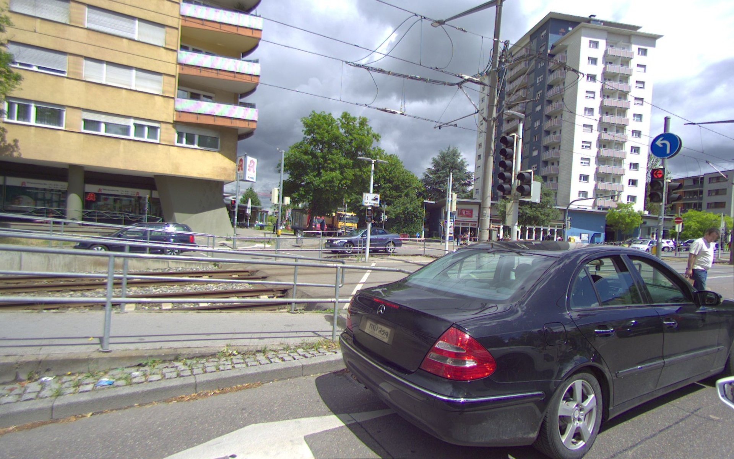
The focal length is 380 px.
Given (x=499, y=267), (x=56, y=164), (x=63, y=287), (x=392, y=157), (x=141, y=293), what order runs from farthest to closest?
1. (x=392, y=157)
2. (x=56, y=164)
3. (x=63, y=287)
4. (x=141, y=293)
5. (x=499, y=267)

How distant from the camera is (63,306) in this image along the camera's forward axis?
6.81 metres

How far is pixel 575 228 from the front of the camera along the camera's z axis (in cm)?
6142

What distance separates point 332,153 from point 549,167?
2040 inches

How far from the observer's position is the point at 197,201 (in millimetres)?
24862

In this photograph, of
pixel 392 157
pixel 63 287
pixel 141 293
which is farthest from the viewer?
pixel 392 157

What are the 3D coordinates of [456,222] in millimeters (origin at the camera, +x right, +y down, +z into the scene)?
(13969, -1598, 60438)

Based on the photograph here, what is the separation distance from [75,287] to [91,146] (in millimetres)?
16505

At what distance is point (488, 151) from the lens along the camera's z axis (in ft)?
44.3

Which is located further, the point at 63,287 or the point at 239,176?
the point at 239,176

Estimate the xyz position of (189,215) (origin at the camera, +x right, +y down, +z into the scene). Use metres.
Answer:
(-11.80, -1.05, 24.61)

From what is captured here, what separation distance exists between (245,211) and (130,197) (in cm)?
2338

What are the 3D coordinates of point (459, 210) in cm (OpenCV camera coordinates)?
(1432, -329, 6016)

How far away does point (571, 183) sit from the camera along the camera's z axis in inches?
2552

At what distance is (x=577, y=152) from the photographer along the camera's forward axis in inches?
2556

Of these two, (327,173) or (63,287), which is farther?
(327,173)

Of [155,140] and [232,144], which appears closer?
[155,140]

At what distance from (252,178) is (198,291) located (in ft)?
58.2

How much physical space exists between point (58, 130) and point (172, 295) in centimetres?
1918

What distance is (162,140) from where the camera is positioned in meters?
22.7

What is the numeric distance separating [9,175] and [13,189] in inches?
35.4

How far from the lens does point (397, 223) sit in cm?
6111

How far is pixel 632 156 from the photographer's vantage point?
66.5m
